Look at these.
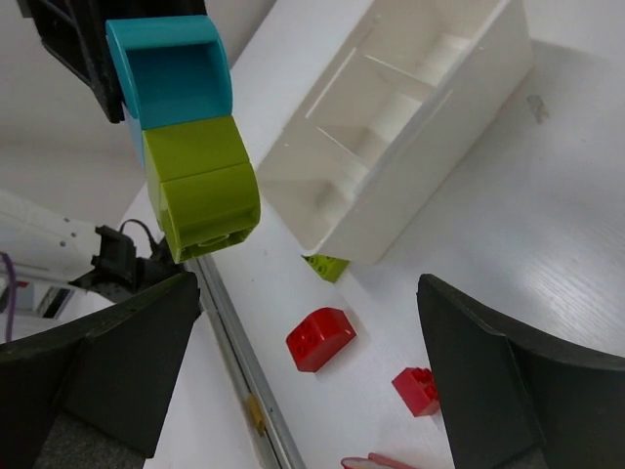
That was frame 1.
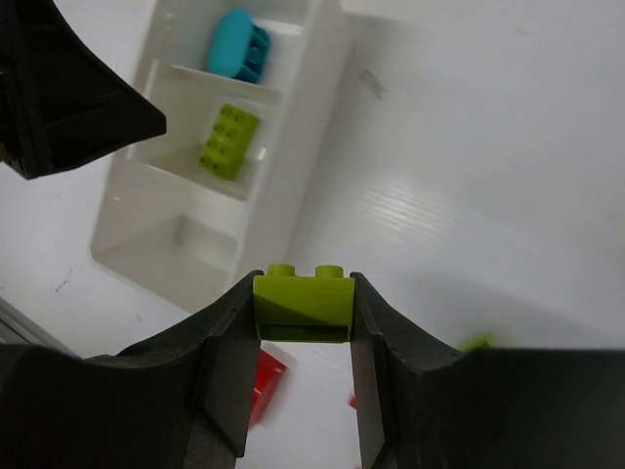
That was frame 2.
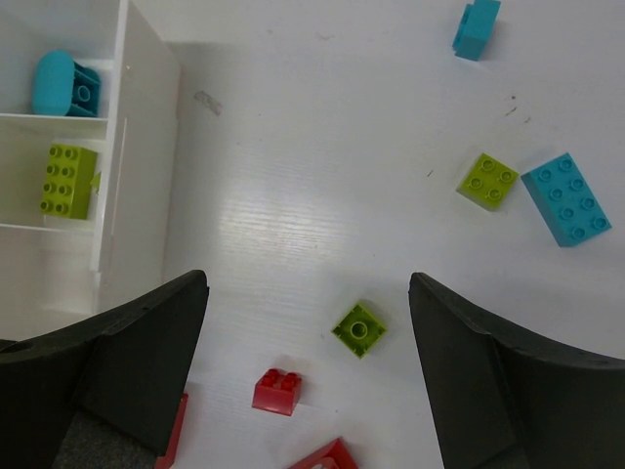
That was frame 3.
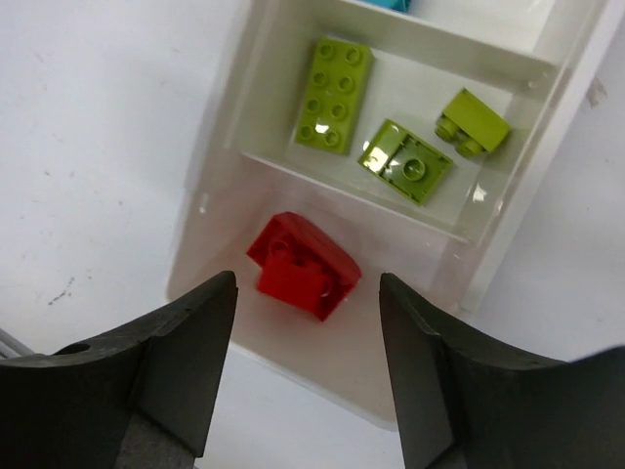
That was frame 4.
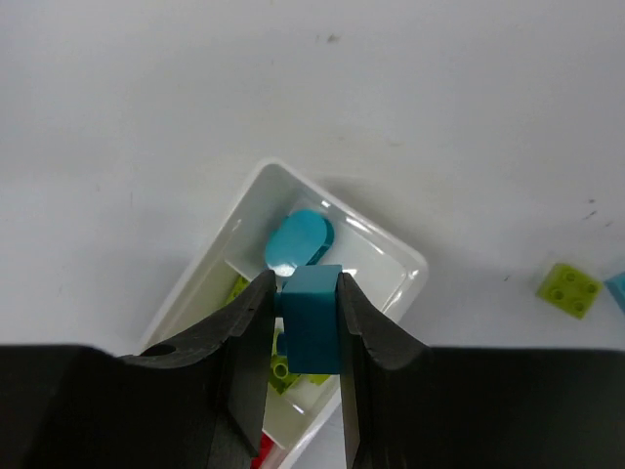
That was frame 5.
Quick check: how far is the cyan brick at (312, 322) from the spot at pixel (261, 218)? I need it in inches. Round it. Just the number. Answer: 8
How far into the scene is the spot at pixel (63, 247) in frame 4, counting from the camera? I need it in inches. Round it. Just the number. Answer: 13
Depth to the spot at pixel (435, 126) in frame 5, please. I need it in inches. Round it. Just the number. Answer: 13
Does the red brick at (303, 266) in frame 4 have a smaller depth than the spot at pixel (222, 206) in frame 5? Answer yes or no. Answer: yes
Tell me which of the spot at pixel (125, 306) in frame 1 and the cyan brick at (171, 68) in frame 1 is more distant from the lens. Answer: cyan brick at (171, 68) in frame 1
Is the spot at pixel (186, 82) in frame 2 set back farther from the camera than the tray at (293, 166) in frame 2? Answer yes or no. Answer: yes
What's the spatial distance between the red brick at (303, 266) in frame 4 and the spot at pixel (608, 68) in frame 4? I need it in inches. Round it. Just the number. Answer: 8
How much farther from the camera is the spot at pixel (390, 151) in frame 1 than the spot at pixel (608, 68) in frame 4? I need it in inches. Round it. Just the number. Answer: 3
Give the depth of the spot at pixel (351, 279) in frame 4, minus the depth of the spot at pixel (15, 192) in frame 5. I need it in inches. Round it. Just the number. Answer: -9
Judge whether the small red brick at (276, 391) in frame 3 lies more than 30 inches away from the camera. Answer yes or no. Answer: no
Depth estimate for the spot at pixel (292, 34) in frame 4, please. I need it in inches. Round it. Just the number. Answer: 8
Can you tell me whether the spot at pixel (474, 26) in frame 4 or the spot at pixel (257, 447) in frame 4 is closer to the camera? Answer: spot at pixel (474, 26) in frame 4
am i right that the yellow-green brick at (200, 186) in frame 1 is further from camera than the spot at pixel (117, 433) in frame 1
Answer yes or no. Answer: yes
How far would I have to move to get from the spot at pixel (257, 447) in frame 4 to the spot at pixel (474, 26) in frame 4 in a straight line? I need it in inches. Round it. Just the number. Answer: 13
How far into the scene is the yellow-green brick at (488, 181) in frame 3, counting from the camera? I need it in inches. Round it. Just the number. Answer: 11
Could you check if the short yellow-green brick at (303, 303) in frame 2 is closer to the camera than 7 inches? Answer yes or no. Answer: yes
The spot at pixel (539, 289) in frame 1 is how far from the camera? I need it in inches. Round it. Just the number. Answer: 11
